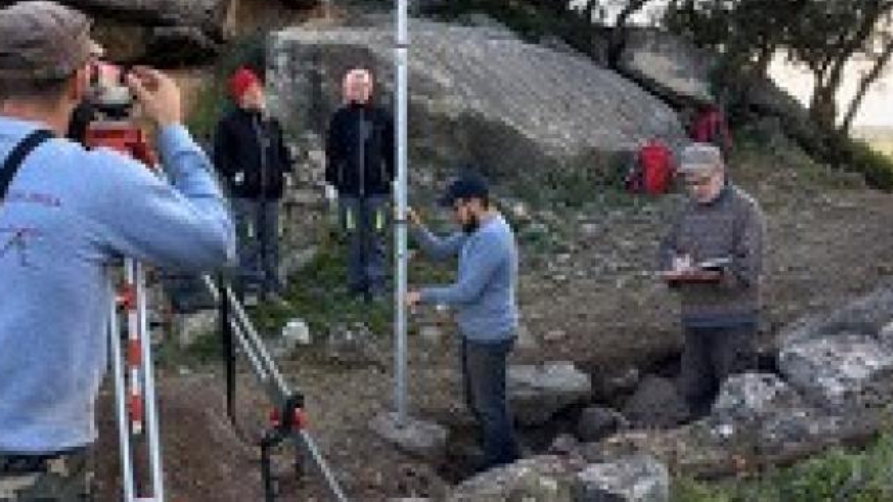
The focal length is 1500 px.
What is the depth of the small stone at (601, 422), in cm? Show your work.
Edges: (575, 425), (627, 425)
True size ~ 34.8 cm
Size in the image = 627 - 575 = 52 px
Distance from the camera = focal length * true size / size in the image = 1500 * 34.8 / 52 = 1003.8 cm
